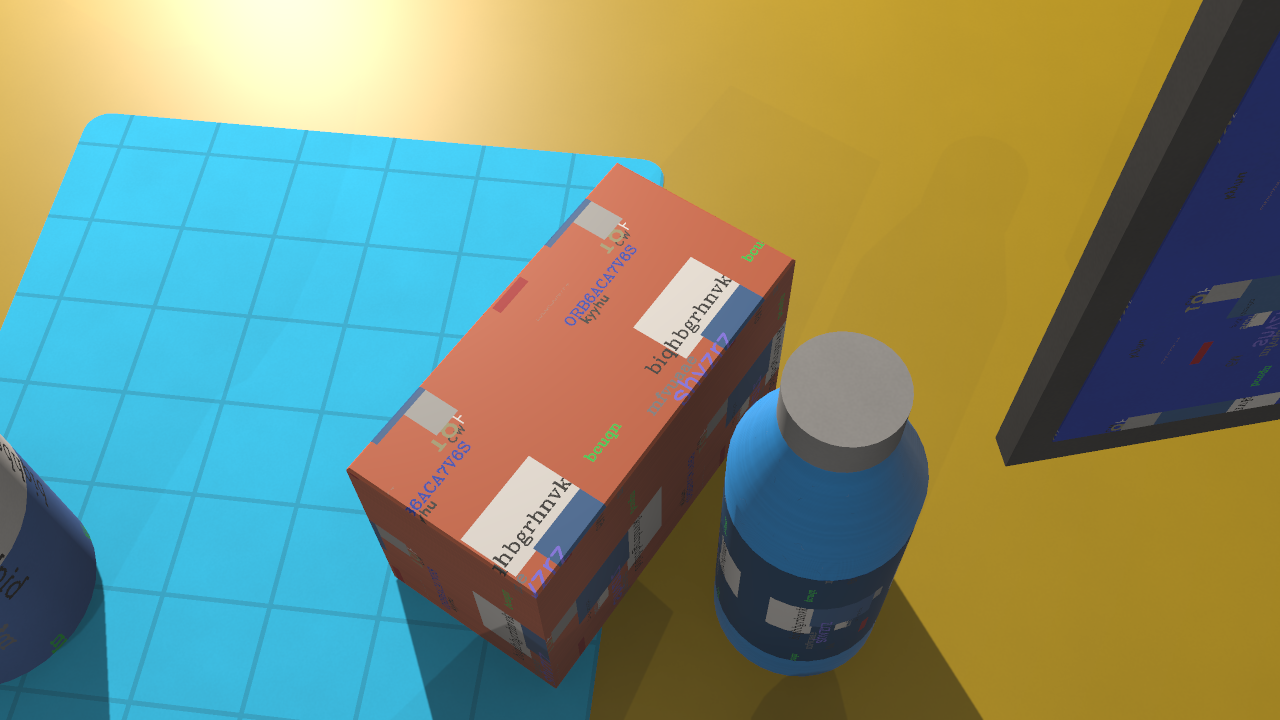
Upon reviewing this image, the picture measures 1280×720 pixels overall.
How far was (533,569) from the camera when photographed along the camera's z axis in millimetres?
344

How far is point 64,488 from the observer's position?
444 millimetres

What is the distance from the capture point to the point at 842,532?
0.32 metres

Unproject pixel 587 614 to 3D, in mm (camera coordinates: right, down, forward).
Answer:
(-15, 74, 395)

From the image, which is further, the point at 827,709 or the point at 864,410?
the point at 827,709

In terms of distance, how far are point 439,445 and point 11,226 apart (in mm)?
234

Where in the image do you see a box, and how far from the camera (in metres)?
[577,420], 0.366 metres

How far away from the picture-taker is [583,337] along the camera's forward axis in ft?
1.24

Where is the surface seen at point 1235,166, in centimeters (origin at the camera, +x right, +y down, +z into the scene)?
(10.2, -3.3, 23.3)

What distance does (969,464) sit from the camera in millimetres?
445

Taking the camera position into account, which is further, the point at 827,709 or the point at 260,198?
the point at 260,198

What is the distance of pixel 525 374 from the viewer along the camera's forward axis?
373 millimetres

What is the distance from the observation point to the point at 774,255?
392mm

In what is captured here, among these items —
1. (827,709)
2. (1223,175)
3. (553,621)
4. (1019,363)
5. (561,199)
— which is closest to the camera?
(1223,175)

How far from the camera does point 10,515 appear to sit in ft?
1.20

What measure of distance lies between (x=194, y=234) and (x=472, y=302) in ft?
0.35

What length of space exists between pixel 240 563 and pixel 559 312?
138mm

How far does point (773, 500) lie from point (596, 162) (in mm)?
218
